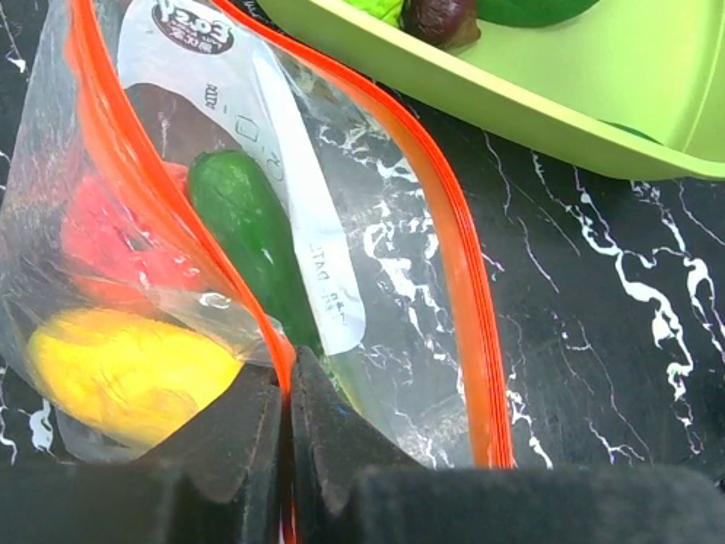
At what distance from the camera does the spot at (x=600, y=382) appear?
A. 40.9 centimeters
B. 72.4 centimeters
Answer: A
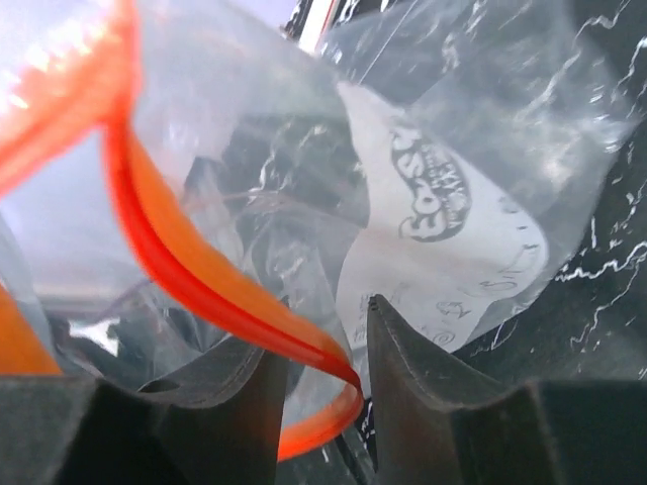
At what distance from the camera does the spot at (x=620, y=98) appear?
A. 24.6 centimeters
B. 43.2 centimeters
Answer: A
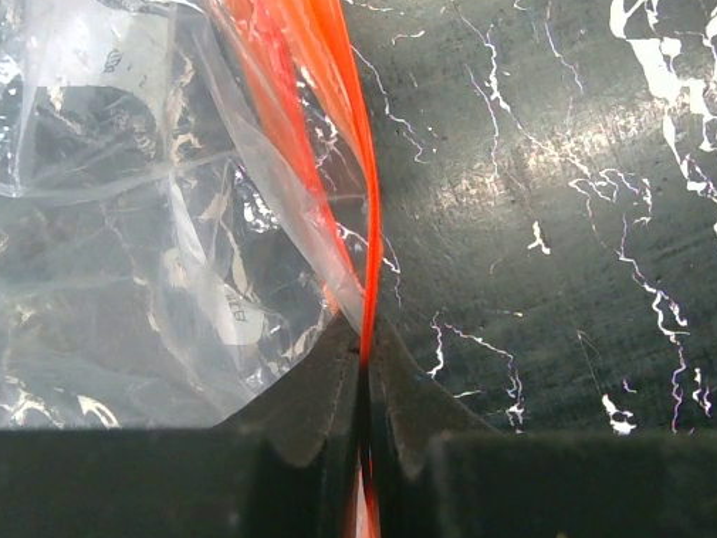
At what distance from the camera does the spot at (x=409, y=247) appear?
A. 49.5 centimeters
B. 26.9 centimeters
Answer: B
